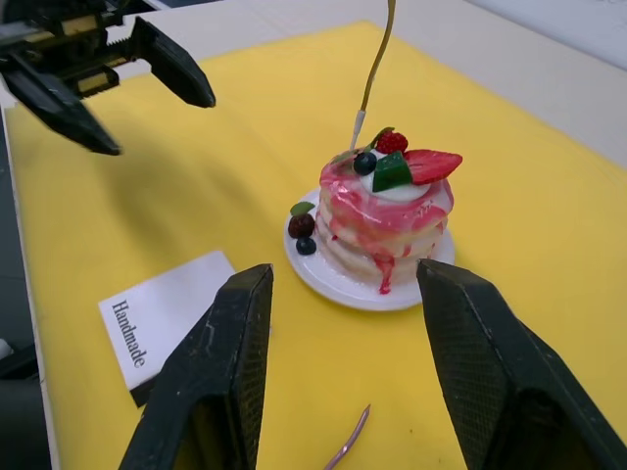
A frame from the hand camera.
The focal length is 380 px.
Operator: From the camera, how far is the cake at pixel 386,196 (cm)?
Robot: 21.9 cm
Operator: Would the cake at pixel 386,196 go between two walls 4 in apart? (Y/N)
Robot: Y
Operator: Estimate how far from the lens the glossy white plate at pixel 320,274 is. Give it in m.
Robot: 0.256 m
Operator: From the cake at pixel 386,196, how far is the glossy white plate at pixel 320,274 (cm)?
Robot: 7.2 cm
